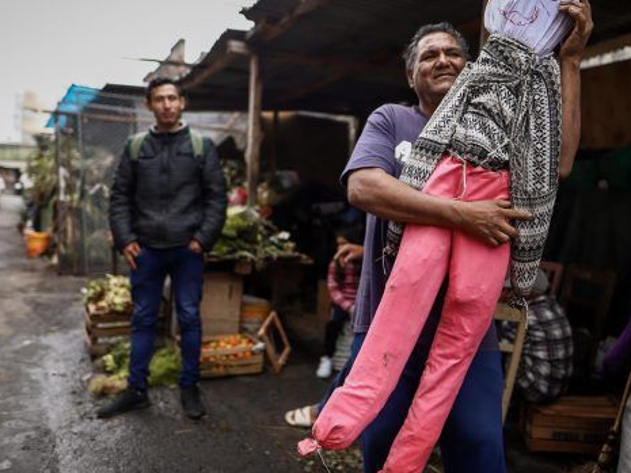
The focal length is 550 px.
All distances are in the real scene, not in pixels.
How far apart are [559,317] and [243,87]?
24.3ft

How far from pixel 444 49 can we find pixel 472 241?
0.78 metres

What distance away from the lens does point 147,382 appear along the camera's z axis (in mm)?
4586

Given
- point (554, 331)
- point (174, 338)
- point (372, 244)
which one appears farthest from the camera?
point (174, 338)

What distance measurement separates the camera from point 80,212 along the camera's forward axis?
10.0 meters

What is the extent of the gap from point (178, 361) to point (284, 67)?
4.58 meters

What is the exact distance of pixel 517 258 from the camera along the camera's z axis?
5.23ft

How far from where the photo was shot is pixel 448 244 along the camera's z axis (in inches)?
59.4

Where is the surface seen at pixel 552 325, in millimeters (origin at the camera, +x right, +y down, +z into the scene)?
(1656, 626, 3702)

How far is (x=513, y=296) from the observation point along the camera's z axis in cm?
169

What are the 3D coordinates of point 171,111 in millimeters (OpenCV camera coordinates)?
(-1071, -939, 4258)

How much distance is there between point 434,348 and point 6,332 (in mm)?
6376

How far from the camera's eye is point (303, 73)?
8.46 meters

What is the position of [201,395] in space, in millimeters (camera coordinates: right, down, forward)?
(-953, 1342, 4776)

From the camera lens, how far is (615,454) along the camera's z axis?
3.36 metres

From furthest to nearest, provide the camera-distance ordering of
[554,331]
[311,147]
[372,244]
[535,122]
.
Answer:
[311,147]
[554,331]
[372,244]
[535,122]

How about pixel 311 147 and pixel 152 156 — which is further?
pixel 311 147

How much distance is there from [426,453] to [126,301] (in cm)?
469

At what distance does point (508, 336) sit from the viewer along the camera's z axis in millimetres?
3760

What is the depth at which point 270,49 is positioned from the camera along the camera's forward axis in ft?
22.3

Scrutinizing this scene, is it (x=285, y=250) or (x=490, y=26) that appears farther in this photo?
(x=285, y=250)

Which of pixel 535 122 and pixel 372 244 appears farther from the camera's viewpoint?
pixel 372 244

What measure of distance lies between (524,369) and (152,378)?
3.11 meters
